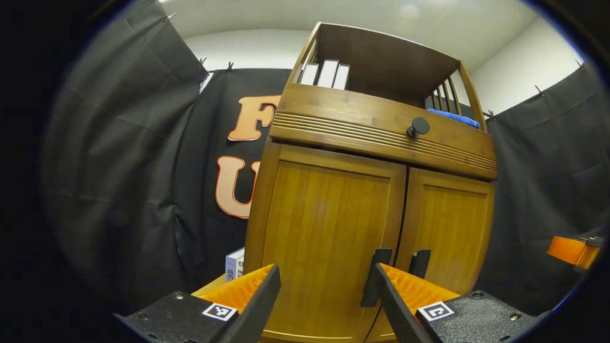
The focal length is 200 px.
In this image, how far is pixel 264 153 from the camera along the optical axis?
347mm

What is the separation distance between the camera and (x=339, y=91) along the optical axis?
0.38 meters

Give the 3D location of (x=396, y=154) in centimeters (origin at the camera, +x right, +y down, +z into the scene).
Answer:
(17.2, -3.6, 33.4)

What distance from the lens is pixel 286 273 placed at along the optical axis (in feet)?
0.99

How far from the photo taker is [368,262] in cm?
30.4

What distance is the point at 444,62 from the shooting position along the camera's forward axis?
0.50 metres

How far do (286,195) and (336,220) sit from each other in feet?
0.33

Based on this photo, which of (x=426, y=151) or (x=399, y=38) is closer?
(x=426, y=151)

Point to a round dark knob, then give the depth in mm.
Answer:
(418, 127), 305 mm

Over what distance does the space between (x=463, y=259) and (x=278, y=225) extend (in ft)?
1.41

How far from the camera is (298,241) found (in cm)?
31.5

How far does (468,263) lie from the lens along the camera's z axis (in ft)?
0.94

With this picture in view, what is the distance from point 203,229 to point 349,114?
3.076 feet

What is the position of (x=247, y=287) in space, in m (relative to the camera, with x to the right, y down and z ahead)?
(-0.040, 0.084, 0.100)

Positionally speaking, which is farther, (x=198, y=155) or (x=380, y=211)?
(x=198, y=155)

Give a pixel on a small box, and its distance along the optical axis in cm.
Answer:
[235, 263], 48.8 cm

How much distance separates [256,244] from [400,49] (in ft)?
2.78

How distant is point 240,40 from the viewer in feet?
5.23

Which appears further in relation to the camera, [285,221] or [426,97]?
[426,97]
